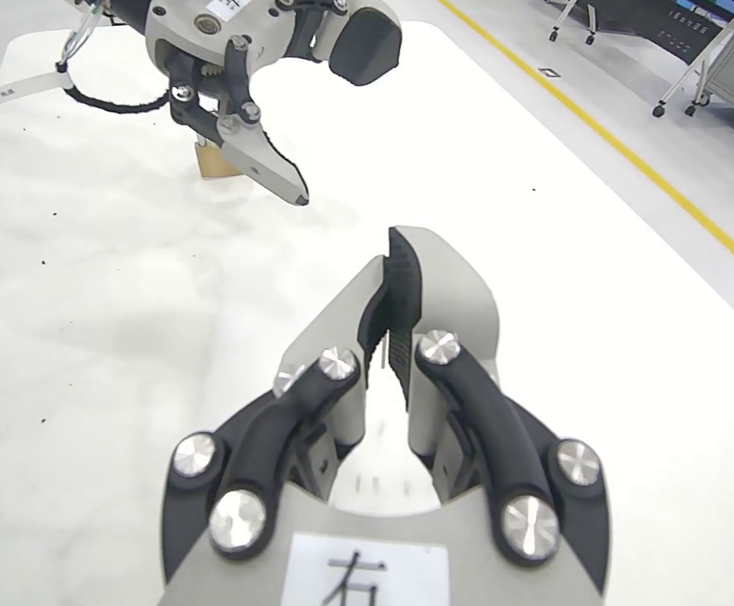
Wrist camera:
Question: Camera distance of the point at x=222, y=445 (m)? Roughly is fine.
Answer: The point at x=222, y=445 is at a depth of 0.08 metres.

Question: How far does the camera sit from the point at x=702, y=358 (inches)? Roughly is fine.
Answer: In this image, the depth of the point at x=702, y=358 is roughly 12 inches.

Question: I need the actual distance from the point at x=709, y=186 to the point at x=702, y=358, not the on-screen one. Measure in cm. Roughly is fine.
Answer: The distance separating the point at x=709, y=186 and the point at x=702, y=358 is roughly 221 centimetres.

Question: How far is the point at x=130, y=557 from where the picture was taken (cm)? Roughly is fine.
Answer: The estimated depth of the point at x=130, y=557 from the camera is 20 centimetres.

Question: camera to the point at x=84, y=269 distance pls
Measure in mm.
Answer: The camera is separated from the point at x=84, y=269 by 279 millimetres.

